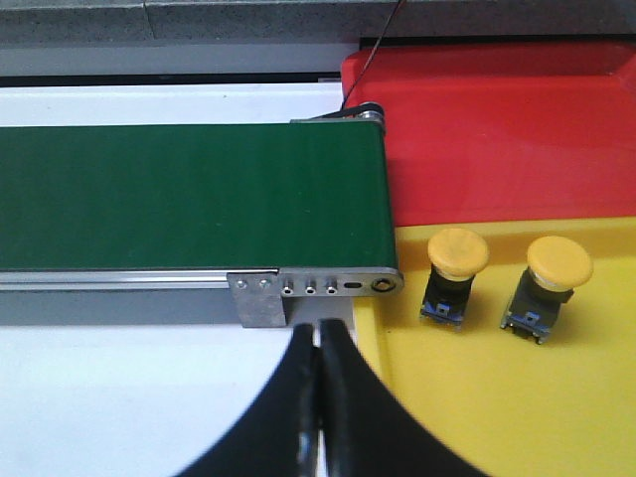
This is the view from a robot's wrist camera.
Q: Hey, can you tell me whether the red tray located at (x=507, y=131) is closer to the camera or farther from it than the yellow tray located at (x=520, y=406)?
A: farther
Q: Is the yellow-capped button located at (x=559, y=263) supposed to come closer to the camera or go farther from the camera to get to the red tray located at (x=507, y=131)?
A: farther
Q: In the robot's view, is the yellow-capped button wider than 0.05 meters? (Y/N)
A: N.
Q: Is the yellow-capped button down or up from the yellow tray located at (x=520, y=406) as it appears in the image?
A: up
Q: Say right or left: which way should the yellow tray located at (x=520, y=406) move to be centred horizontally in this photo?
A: left
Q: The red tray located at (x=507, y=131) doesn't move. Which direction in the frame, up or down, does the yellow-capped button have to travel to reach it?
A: up
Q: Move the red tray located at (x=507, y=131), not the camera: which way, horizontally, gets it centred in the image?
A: left
